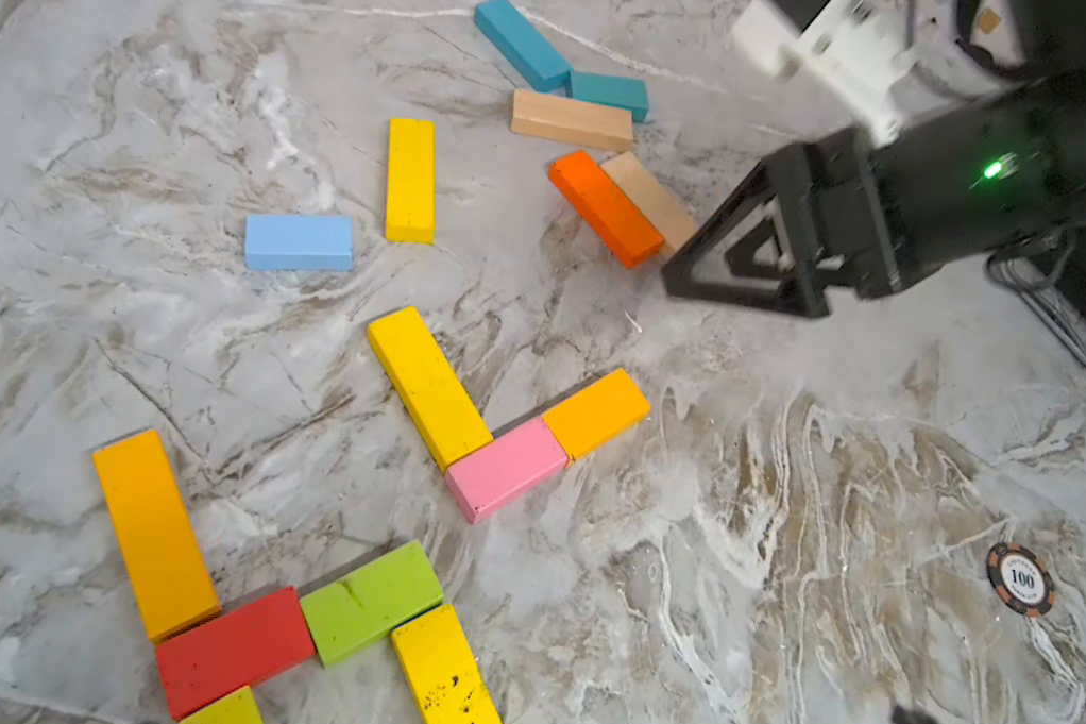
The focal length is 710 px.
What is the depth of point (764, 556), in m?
0.39
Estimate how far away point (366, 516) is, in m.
0.36
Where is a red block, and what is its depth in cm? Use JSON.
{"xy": [232, 653], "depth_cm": 30.7}
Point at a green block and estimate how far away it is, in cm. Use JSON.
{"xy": [387, 591], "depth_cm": 33.1}
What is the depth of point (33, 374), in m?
0.36
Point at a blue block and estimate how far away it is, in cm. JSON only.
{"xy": [522, 46], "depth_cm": 54.2}
